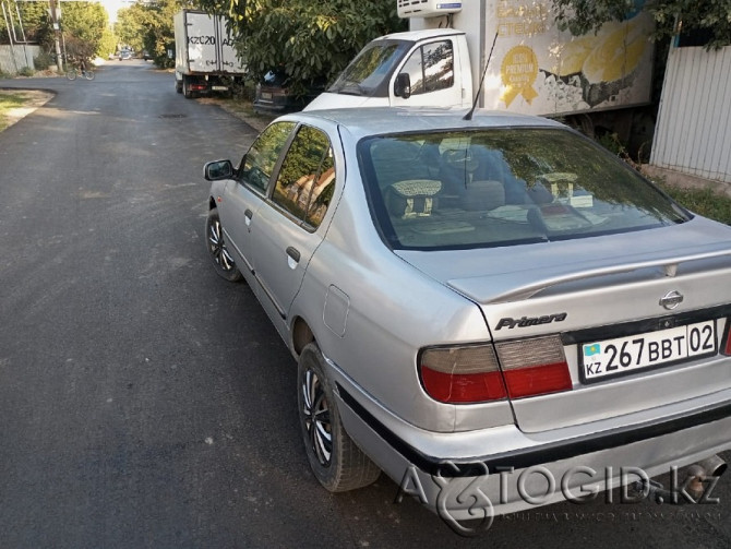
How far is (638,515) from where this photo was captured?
2748 millimetres

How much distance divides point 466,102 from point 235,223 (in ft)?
18.6

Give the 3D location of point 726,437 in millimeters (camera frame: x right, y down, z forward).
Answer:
(1355, 611, 2396)

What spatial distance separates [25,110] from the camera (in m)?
19.1

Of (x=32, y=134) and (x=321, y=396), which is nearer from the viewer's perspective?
(x=321, y=396)

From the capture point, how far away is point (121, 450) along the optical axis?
10.5 ft

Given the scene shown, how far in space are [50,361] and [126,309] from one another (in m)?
0.90

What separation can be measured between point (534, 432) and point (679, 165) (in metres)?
7.25

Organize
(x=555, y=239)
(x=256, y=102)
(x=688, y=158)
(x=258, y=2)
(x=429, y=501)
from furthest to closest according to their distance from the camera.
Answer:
(x=256, y=102)
(x=258, y=2)
(x=688, y=158)
(x=555, y=239)
(x=429, y=501)

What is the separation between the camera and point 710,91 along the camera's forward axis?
7.66 m

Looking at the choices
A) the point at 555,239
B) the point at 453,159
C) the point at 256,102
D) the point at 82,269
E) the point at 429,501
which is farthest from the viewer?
the point at 256,102

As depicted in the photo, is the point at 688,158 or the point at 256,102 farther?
the point at 256,102

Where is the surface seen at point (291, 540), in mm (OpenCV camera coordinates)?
(-303, 1095, 2623)

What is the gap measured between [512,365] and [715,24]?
6.87 metres

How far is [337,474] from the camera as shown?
275 cm

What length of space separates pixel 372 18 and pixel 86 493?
436 inches

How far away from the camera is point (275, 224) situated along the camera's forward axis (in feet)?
11.8

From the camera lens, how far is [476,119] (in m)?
3.47

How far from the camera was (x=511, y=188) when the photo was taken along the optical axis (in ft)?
9.73

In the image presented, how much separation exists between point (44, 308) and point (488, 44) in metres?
6.75

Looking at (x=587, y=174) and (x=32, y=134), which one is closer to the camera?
(x=587, y=174)

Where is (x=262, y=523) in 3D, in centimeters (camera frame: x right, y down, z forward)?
(-44, 106, 271)

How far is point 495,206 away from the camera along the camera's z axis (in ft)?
9.34
